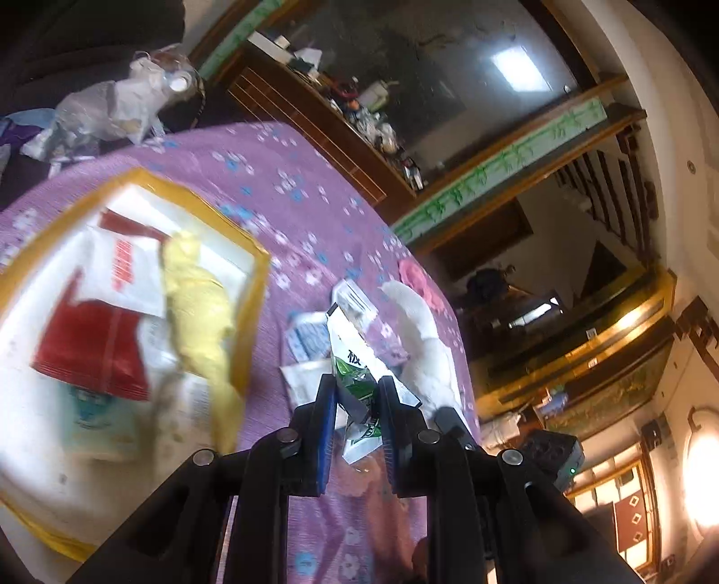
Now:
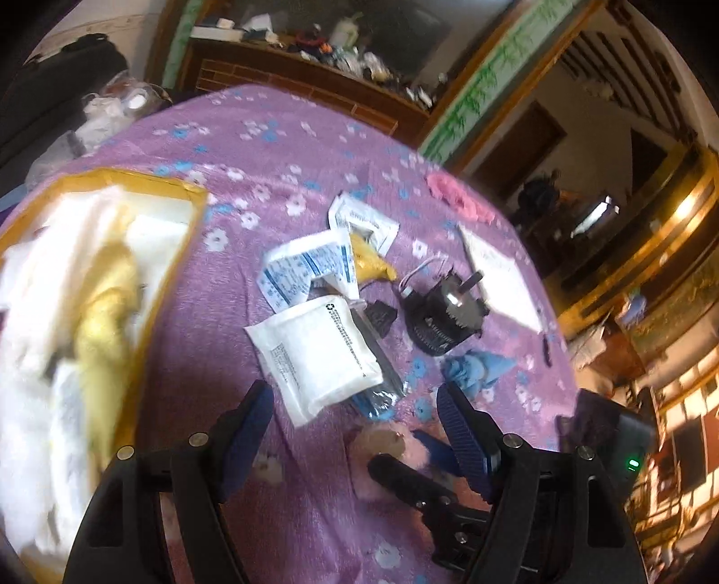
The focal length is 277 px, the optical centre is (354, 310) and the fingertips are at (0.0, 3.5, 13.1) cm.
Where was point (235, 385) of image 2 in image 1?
[271, 406]
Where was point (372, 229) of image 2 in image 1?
[361, 311]
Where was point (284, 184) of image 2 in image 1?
[307, 254]
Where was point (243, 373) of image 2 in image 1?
[276, 399]
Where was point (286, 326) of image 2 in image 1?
[306, 373]
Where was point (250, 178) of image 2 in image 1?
[288, 243]
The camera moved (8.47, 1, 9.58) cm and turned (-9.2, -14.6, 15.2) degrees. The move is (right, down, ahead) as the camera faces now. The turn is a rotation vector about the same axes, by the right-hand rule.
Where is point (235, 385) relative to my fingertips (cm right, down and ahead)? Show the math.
Match in image 1: (271, 406)
Lens distortion: small
Corrected for the turn = (271, 406) rotated by (9.2, 14.6, -15.2) degrees = (365, 364)
Parallax in x = 365 - 235 = 130 px
Pixels from centre = 365 - 354 = 11 px
Depth = (focal length * move right - pixels from centre * move ahead) / parallax = (277 * 8.47 - 11 * 9.58) / 130 = (2346.19 - 105.38) / 130 = 2240.81 / 130 = 17.2 cm
Right of the camera: about -8.1 cm
Down from the camera: about 5.1 cm
Offset = (right, down, depth) - fingertips = (-8.1, 5.1, 17.2) - (0.0, 3.5, 13.1) = (-8.1, 1.6, 4.1) cm
Would the fingertips close on that exact spot? no
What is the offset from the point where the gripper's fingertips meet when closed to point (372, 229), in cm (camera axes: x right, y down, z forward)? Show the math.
Match in image 1: (361, 311)
Lens distortion: small
Corrected for the turn = (361, 311) rotated by (9.2, 14.6, -15.2) degrees = (427, 254)
Parallax in x = 427 - 372 = 55 px
Pixels from centre = 427 - 354 = 73 px
Depth = (focal length * move right - pixels from centre * move ahead) / parallax = (277 * 8.47 - 73 * 9.58) / 55 = (2346.19 - 699.34) / 55 = 1646.85 / 55 = 29.9 cm
Right of the camera: about 2.0 cm
Down from the camera: about -9.1 cm
Offset = (right, down, depth) - fingertips = (2.0, -9.1, 29.9) - (0.0, 3.5, 13.1) = (2.0, -12.6, 16.8) cm
Would the fingertips close on that exact spot? no
